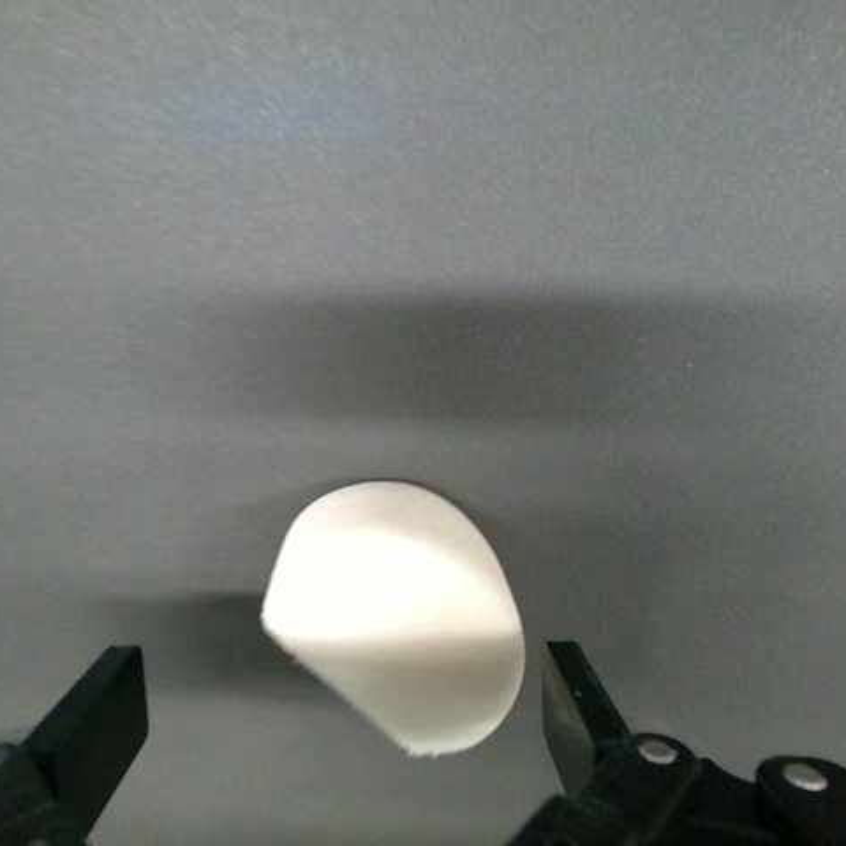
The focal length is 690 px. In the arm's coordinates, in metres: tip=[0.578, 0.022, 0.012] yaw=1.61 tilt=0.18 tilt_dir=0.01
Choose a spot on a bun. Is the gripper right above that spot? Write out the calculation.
Bun: at (395, 614)
Where the gripper would land: (346, 688)
Error right in the picture ≈ 0.012 m
Error up in the picture ≈ 0.024 m
Picture right, in the arm's axes = (cos(yaw), sin(yaw)) = (cos(1.61), sin(1.61)) = (-0.039, 0.999)
Picture up, in the arm's axes = (-sin(yaw), cos(yaw)) = (-0.999, -0.039)
Move = error right × picture right + error up × picture up = 0.012 × (-0.039, 0.999) + 0.024 × (-0.999, -0.039) = (-0.024, 0.011) m
New position = tip + move = (0.578, 0.022) + (-0.024, 0.011) = (0.554, 0.033) m
Distance to move = √((-0.024)² + 0.011²) = 0.026 m
Lined up (within 0.02 m)? 0.026 ≥ 0.02, so no
